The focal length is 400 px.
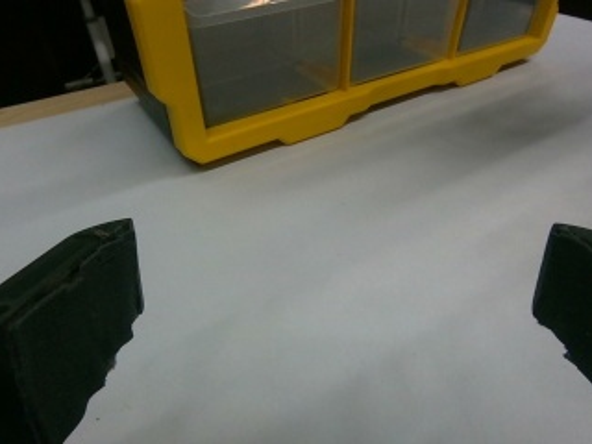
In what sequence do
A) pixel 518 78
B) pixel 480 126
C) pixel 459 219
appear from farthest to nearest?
pixel 518 78 → pixel 480 126 → pixel 459 219

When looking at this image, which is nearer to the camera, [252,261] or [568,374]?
[568,374]

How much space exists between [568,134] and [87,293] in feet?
1.161

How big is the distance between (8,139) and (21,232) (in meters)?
0.125

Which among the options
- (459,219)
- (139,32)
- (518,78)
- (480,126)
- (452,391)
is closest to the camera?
(452,391)

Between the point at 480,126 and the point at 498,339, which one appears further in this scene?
the point at 480,126

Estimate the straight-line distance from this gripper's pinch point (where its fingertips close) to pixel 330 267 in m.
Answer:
0.097

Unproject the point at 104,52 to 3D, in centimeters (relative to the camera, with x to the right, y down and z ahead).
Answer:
(-66.6, -59.0, 139.7)

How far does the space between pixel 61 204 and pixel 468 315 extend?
24.2 centimetres

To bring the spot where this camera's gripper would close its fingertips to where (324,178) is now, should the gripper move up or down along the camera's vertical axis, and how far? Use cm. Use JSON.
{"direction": "up", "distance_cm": 3.7}

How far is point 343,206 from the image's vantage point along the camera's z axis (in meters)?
0.246

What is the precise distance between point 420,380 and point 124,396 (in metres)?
0.119

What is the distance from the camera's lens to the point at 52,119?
335 mm

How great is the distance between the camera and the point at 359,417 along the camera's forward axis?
15.2cm

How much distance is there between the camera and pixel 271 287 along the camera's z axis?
0.654ft

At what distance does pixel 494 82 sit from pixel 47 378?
1.398ft

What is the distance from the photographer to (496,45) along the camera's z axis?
0.385m

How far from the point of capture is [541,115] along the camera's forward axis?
332 mm

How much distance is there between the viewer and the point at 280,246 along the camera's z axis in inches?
8.68

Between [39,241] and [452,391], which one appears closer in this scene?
[452,391]

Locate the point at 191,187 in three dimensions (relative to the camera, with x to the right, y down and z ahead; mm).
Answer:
(-68, -22, 262)

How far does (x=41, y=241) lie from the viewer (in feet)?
0.742

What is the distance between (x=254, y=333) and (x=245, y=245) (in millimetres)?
57

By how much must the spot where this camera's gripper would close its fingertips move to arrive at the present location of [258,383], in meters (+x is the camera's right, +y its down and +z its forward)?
(-0.026, 0.058, 0.049)

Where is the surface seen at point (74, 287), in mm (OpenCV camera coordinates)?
(-37, 11, 68)

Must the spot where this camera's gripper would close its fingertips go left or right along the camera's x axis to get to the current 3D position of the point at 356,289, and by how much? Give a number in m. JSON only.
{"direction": "right", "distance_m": 0.019}

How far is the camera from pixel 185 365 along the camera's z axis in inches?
6.66
